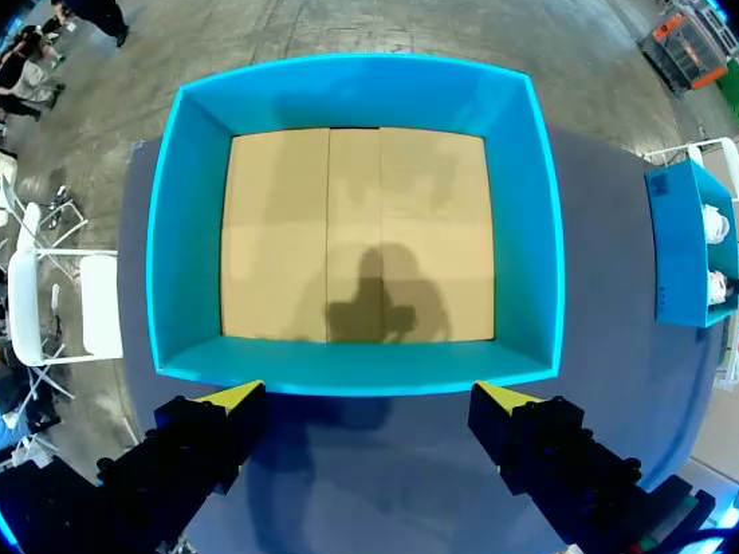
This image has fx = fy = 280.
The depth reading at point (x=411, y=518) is 341 mm.
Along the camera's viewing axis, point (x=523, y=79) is 204 mm out.
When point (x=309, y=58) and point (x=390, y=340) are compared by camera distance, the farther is point (x=390, y=340).
